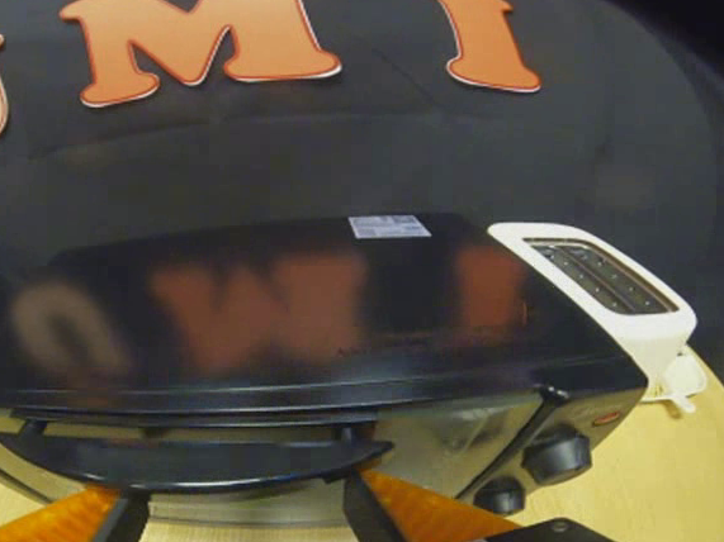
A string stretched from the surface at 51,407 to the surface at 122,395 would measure 3.2 centimetres.
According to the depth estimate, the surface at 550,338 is 16.9 centimetres from the camera.
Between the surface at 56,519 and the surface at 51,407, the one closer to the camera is the surface at 56,519.
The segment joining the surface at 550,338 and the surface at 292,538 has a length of 23.6 centimetres.
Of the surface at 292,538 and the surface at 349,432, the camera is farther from the surface at 292,538.
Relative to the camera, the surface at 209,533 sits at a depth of 23.3 centimetres.
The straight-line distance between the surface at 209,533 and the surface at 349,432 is 21.7 centimetres.
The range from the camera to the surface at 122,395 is 12.8 centimetres.
